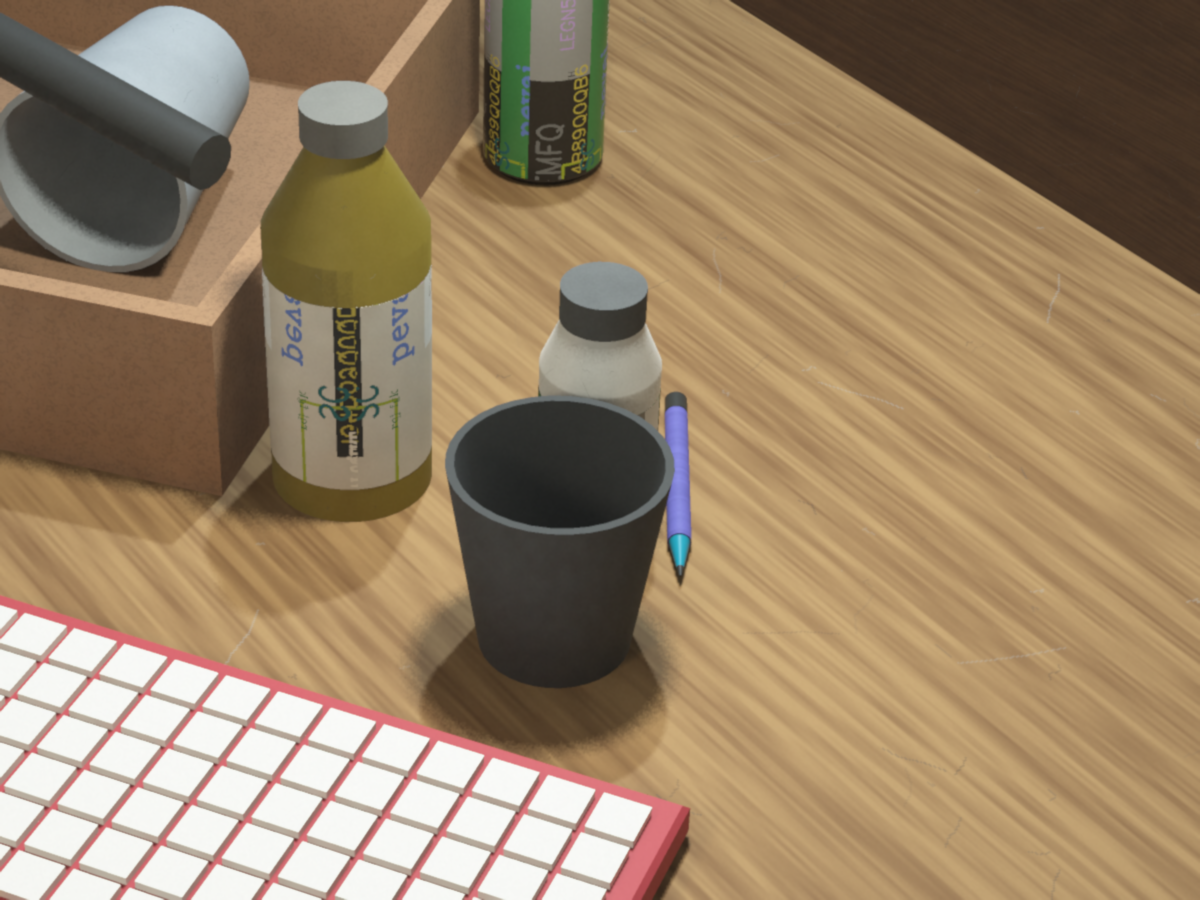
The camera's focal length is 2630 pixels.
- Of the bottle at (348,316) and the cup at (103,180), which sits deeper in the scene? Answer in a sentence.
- Checking the bottle at (348,316) against the cup at (103,180), the farther from the camera turns out to be the cup.
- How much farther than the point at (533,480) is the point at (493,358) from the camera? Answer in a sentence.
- The distance from the camera to the point at (493,358) minus the distance to the point at (533,480) comes out to 13.7 cm.
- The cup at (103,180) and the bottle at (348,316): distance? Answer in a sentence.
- As the crow flies, the cup at (103,180) to the bottle at (348,316) is 24.8 cm.
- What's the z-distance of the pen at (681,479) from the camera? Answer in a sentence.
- The pen at (681,479) appears at a camera distance of 96.6 cm.
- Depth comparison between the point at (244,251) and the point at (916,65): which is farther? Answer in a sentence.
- Comparing the point at (244,251) with the point at (916,65), the object at greater depth is the point at (916,65).
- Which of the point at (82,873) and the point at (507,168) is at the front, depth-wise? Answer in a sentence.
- Checking the point at (82,873) against the point at (507,168), the one with less depth is the point at (82,873).
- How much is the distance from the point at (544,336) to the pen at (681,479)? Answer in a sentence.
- The 3D distance between the point at (544,336) and the pen at (681,479) comes to 11.6 cm.
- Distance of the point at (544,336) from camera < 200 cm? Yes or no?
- yes
